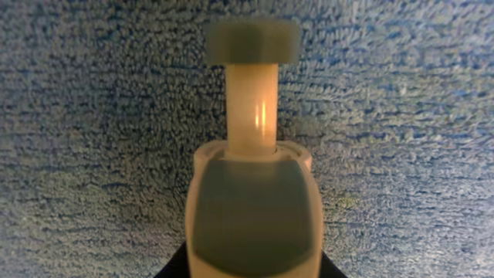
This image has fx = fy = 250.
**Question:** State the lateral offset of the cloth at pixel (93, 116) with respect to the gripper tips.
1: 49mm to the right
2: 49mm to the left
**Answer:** 2

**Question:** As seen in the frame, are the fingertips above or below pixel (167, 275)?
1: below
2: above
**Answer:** 2

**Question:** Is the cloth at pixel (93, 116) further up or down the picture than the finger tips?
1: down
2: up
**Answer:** 2

